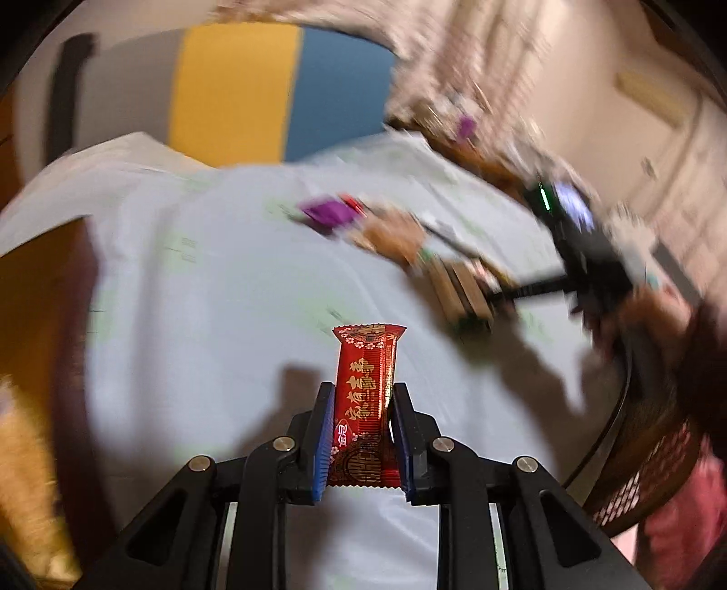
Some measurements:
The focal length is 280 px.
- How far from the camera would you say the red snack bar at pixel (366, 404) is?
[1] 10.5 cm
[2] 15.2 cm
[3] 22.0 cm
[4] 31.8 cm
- [1]
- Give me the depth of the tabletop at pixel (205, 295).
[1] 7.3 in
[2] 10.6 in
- [1]
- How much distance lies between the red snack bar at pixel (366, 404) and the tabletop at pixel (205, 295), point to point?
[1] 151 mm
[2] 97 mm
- [1]
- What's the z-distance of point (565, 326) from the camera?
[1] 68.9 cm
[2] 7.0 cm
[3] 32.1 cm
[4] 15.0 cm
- [3]
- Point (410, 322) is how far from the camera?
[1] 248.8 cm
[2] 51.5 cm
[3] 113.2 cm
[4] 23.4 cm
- [4]
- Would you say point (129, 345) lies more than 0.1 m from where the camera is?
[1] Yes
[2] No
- [1]
